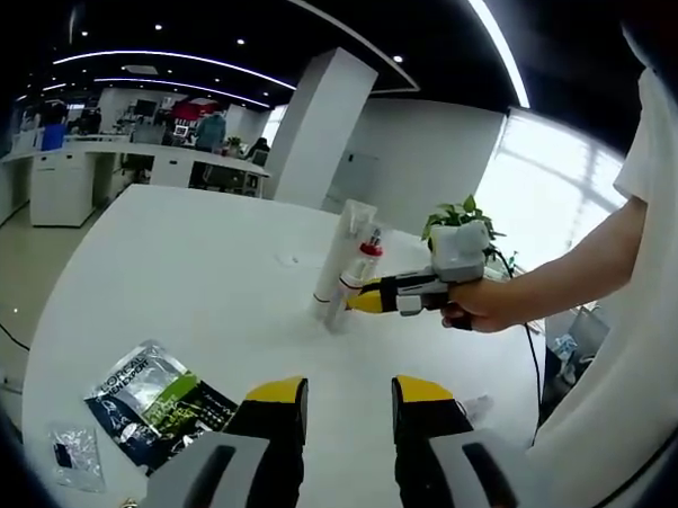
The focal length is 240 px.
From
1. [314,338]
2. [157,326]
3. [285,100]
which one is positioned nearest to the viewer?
[157,326]

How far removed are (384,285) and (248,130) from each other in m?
6.131

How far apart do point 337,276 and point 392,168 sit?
9.799 feet

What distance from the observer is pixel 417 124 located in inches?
107.82

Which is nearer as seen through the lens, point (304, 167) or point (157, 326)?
point (157, 326)

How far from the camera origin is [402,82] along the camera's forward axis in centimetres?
264.7

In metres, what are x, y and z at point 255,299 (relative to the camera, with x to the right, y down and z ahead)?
(-0.126, 0.066, 0.337)

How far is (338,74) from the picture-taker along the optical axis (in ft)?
7.140

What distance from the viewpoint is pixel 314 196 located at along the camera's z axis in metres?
2.807

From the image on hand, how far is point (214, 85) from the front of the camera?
3937mm

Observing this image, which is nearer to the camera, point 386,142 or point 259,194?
point 259,194

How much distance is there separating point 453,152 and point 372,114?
157.0 cm

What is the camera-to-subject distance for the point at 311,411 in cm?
19.8

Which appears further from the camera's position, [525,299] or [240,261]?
[240,261]

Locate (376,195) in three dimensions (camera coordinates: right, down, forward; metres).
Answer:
(0.506, -0.796, 3.135)

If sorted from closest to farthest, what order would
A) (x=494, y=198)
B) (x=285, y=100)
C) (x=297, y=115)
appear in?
1. (x=494, y=198)
2. (x=297, y=115)
3. (x=285, y=100)

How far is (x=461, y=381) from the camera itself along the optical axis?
315 millimetres

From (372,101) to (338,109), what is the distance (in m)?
1.315

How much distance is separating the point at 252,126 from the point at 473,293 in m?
6.249

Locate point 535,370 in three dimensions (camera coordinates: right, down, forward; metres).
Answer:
(0.529, 0.302, 0.418)

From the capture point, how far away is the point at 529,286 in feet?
0.703

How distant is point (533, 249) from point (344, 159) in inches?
111.21

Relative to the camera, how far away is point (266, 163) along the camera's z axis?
276.5cm
